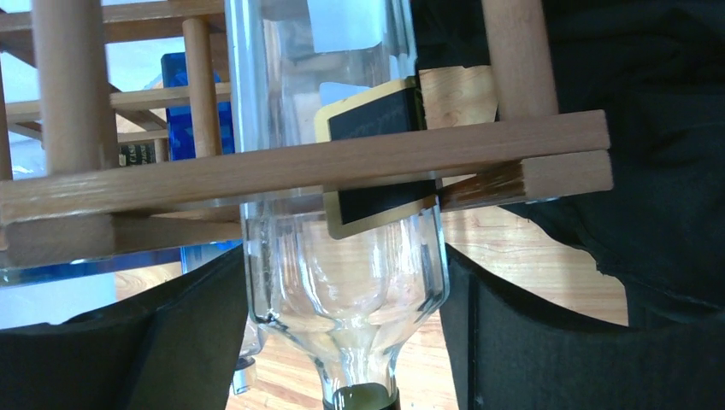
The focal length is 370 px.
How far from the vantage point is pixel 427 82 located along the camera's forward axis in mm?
276

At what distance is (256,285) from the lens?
10.1 cm

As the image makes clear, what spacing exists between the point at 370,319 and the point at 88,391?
0.062 metres

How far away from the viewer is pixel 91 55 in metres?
0.078

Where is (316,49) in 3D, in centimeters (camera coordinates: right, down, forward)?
(-1.1, -4.1, 9.7)

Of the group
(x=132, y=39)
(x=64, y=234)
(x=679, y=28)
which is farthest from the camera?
(x=132, y=39)

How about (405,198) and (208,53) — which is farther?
(208,53)

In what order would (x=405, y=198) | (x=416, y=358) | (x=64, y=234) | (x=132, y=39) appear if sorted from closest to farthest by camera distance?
(x=64, y=234) < (x=405, y=198) < (x=132, y=39) < (x=416, y=358)

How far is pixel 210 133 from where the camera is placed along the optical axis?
18.3 cm

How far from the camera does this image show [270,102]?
0.320 ft

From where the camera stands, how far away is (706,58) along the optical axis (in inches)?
6.15

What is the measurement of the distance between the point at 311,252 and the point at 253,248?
17 mm

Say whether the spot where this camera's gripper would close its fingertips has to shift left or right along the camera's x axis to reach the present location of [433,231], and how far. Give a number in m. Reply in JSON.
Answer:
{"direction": "right", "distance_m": 0.027}

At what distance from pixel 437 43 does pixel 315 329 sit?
0.222 meters

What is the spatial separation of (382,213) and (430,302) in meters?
0.030

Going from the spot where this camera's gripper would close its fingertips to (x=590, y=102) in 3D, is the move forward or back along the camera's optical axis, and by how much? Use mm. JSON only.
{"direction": "forward", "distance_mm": 38}

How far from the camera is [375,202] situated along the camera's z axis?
3.77 inches

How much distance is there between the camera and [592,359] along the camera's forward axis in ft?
0.160

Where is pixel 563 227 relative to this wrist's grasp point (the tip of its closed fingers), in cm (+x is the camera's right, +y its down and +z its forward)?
(12.4, -0.5, 6.1)

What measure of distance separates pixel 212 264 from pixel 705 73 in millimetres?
213

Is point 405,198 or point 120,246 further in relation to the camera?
point 405,198

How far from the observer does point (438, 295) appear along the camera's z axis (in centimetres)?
10.5

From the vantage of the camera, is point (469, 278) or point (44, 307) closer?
point (469, 278)

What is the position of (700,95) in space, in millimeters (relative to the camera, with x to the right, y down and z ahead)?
(146, -46, 156)

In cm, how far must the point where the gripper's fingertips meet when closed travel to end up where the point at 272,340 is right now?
31.6

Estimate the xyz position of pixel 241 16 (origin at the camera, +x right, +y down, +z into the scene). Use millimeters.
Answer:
(-32, -50, 99)
